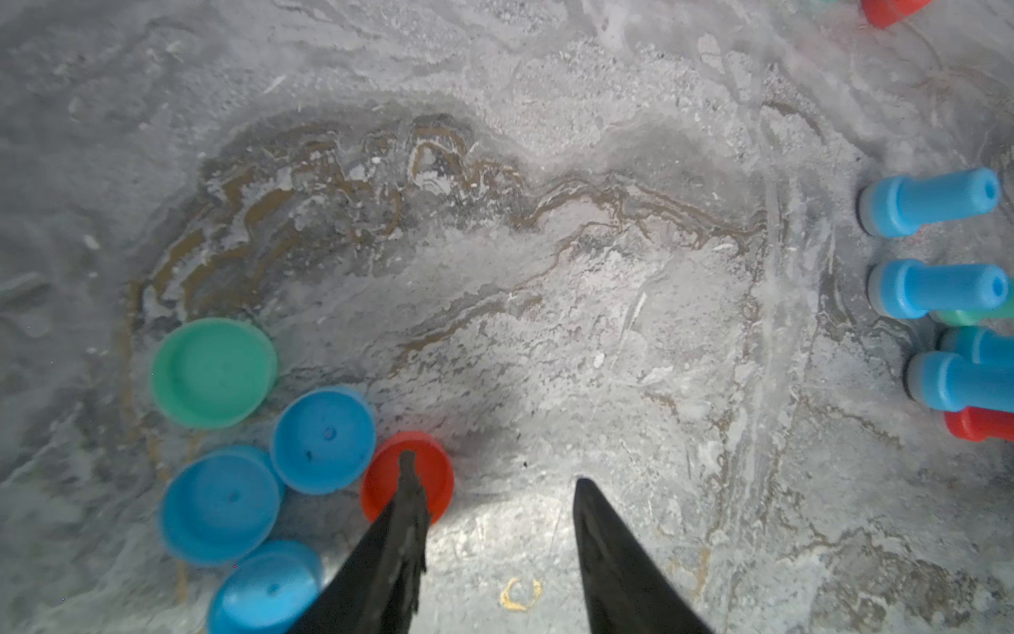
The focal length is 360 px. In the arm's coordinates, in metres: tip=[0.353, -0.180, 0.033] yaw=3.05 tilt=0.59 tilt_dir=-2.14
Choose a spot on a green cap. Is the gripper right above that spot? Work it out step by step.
Green cap: pixel (216, 360)
Going straight down, the gripper lands at: (479, 466)
Error right in the picture ≈ -0.072 m
Error up in the picture ≈ 0.036 m
Picture right, in the arm's axes = (cos(yaw), sin(yaw)) = (cos(3.05), sin(3.05)) = (-0.996, 0.091)
Picture up, in the arm's axes = (-sin(yaw), cos(yaw)) = (-0.091, -0.996)
Move = error right · picture right + error up · picture up = -0.072 · (-0.996, 0.091) + 0.036 · (-0.091, -0.996) = (0.068, -0.042) m
Goal = tip + move = (0.353, -0.180) + (0.068, -0.042) = (0.421, -0.222) m
Distance to move = √(0.068² + (-0.042)²) = 0.080 m
Lined up (within 0.02 m)? 0.080 ≥ 0.02, so no
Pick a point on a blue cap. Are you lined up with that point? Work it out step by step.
Blue cap: pixel (223, 498)
Going straight down, the gripper lands at: (479, 466)
Error right in the picture ≈ -0.069 m
Error up in the picture ≈ 0.002 m
Picture right, in the arm's axes = (cos(yaw), sin(yaw)) = (cos(3.05), sin(3.05)) = (-0.996, 0.091)
Picture up, in the arm's axes = (-sin(yaw), cos(yaw)) = (-0.091, -0.996)
Move = error right · picture right + error up · picture up = -0.069 · (-0.996, 0.091) + 0.002 · (-0.091, -0.996) = (0.069, -0.008) m
Goal = tip + move = (0.353, -0.180) + (0.069, -0.008) = (0.422, -0.188) m
Distance to move = √(0.069² + (-0.008)²) = 0.069 m
Lined up (within 0.02 m)? 0.069 ≥ 0.02, so no
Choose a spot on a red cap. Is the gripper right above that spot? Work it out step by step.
Red cap: pixel (434, 469)
Going straight down, the gripper lands at: (479, 466)
Error right in the picture ≈ -0.015 m
Error up in the picture ≈ 0.003 m
Picture right, in the arm's axes = (cos(yaw), sin(yaw)) = (cos(3.05), sin(3.05)) = (-0.996, 0.091)
Picture up, in the arm's axes = (-sin(yaw), cos(yaw)) = (-0.091, -0.996)
Move = error right · picture right + error up · picture up = -0.015 · (-0.996, 0.091) + 0.003 · (-0.091, -0.996) = (0.015, -0.004) m
Goal = tip + move = (0.353, -0.180) + (0.015, -0.004) = (0.368, -0.184) m
Distance to move = √(0.015² + (-0.004)²) = 0.016 m
Lined up (within 0.02 m)? 0.016 < 0.02, so yes
